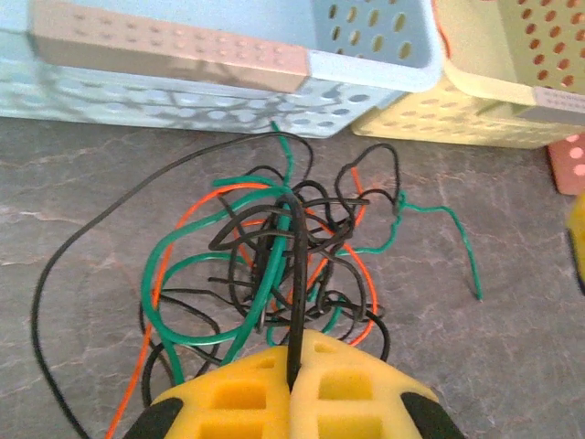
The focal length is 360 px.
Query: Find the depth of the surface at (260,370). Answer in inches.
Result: 3in
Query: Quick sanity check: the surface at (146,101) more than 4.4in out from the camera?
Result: yes
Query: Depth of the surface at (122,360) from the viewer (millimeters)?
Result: 155mm
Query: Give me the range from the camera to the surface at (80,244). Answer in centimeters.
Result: 16cm
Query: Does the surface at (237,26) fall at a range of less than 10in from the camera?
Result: yes
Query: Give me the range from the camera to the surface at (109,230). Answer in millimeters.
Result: 164mm
